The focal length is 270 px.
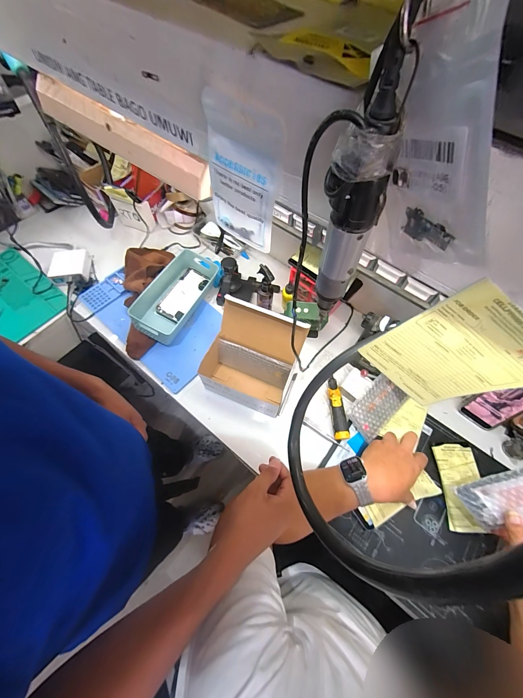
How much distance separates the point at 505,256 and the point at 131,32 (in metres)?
0.34

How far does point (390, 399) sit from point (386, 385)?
0.105 ft

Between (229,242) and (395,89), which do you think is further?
(229,242)

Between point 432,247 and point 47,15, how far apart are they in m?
0.43

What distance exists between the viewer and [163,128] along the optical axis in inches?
11.31

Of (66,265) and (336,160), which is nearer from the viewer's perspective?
(336,160)

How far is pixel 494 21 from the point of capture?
0.10 meters

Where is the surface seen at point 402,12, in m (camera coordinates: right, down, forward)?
(0.060, -0.142, 0.115)

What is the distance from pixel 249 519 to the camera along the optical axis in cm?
35.5

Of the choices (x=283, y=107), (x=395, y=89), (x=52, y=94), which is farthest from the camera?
(x=52, y=94)

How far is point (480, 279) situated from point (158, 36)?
30.6 cm

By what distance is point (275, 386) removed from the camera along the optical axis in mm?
623

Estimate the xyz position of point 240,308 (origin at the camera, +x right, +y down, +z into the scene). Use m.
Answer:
(-0.040, -0.080, 0.533)

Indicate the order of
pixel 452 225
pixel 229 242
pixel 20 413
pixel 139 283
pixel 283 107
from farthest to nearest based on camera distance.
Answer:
pixel 229 242 > pixel 139 283 > pixel 20 413 > pixel 283 107 > pixel 452 225

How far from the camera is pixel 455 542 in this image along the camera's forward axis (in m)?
0.49

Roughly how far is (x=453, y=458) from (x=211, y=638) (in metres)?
0.51

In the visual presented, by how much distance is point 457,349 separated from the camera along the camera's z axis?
24.4 cm

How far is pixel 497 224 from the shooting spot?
165mm

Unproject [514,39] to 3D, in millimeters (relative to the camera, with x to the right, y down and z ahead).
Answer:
(103, -126, 110)

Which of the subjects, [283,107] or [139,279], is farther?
[139,279]

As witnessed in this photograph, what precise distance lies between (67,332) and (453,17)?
85.0cm

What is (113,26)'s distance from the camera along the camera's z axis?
9.29 inches

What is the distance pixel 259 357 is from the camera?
0.57 m
